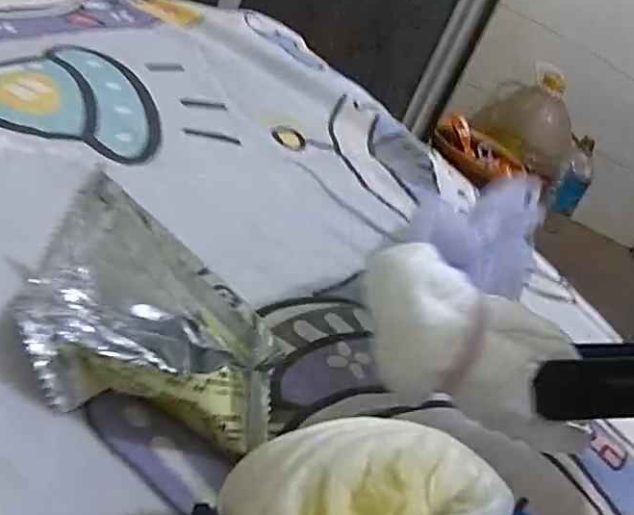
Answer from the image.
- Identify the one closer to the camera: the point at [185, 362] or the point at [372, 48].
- the point at [185, 362]
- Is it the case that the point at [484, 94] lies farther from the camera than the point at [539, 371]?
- yes
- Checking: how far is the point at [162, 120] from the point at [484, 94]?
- 66.0in
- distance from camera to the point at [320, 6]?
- 46.8in
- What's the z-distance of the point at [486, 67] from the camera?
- 69.9in
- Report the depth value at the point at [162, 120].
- 13.7in
